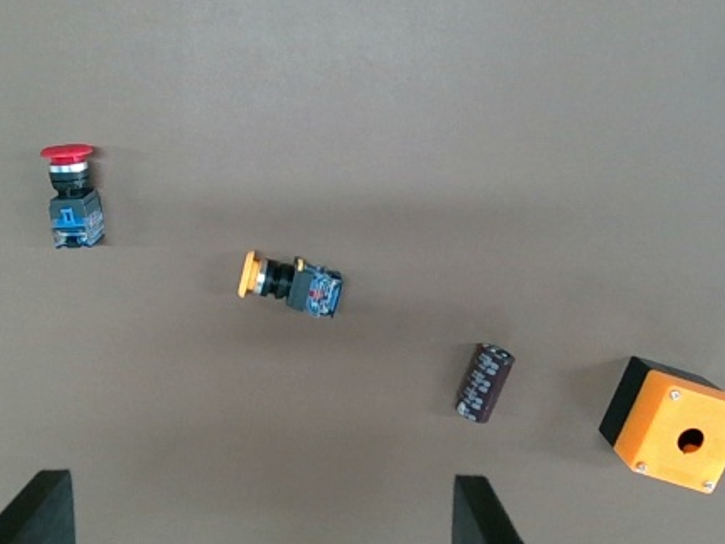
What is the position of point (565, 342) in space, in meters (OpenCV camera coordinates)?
(0.172, 0.060, 0.570)

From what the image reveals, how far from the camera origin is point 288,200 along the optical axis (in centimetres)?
52.3

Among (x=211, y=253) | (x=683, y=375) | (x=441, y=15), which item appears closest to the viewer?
(x=441, y=15)

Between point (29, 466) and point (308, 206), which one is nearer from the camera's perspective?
point (308, 206)

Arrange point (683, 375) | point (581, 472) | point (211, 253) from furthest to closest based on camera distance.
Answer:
point (581, 472) → point (683, 375) → point (211, 253)

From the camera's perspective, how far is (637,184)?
1.768 feet

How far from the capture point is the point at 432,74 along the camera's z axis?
506 mm

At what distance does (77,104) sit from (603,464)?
0.548 metres

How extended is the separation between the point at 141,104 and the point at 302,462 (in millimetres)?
338

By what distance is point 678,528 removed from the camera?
2.047 ft

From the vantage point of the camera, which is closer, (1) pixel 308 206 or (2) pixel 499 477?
(1) pixel 308 206

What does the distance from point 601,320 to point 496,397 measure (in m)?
0.112

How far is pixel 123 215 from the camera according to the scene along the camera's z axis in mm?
517

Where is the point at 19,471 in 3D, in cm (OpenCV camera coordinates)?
(-31.2, 18.2, 56.9)

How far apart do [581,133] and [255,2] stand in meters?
0.275

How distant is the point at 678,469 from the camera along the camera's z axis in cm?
53.6

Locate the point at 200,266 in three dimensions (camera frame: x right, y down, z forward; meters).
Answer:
(-0.136, -0.004, 0.532)

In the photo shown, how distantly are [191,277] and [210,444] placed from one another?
0.510 ft

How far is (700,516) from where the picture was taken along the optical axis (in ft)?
2.041

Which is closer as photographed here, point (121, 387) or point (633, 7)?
point (633, 7)

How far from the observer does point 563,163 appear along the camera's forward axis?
1.740 ft

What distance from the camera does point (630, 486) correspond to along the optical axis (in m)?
0.610

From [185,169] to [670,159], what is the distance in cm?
39.0
